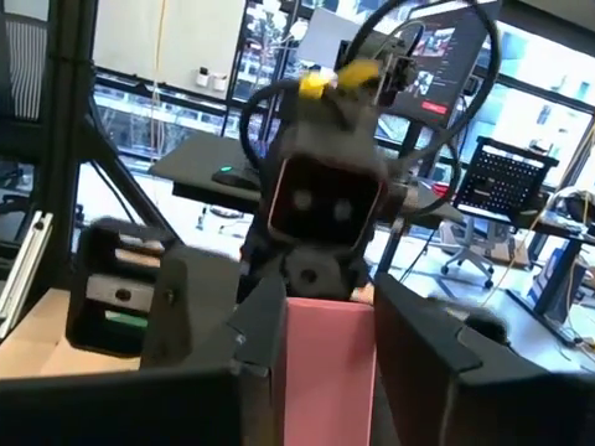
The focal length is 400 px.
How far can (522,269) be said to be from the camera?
3.66 m

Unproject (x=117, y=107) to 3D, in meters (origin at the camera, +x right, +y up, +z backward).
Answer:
(-1.396, 0.899, -3.139)

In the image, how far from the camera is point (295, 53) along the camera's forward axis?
10.053 feet

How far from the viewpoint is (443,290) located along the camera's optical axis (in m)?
3.17

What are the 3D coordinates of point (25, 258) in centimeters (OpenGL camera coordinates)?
(-32.3, -4.2, -48.2)

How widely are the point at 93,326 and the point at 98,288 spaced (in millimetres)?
21

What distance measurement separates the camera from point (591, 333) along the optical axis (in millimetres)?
3038

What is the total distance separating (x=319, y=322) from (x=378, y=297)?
15 millimetres

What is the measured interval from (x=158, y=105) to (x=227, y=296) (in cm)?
331.8

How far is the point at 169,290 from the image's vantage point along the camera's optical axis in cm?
14.1

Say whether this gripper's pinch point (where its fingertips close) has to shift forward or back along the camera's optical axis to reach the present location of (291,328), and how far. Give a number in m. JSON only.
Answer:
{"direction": "back", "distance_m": 0.034}

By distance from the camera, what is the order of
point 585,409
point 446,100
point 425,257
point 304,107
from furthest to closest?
point 425,257
point 446,100
point 304,107
point 585,409

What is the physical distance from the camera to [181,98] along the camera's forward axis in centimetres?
312.7

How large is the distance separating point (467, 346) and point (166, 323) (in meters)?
0.10

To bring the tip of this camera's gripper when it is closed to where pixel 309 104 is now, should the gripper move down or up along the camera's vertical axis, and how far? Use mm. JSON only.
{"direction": "up", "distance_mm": 83}

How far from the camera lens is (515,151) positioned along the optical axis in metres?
2.17

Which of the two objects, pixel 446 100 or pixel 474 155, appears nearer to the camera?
pixel 446 100

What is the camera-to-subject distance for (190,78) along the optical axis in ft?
10.02

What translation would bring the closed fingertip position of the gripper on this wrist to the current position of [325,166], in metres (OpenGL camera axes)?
(-0.001, 0.042, -0.056)

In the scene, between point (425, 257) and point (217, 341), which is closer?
point (217, 341)

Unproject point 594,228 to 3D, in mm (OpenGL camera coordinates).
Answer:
(2059, -39, -2723)

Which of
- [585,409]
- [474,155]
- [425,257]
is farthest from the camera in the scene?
[425,257]

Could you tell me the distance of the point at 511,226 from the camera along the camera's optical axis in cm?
235.5

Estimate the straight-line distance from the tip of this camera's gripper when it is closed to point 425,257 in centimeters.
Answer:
365.7

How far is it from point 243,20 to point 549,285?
3121 millimetres

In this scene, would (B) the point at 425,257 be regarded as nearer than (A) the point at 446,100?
No

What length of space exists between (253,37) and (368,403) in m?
3.27
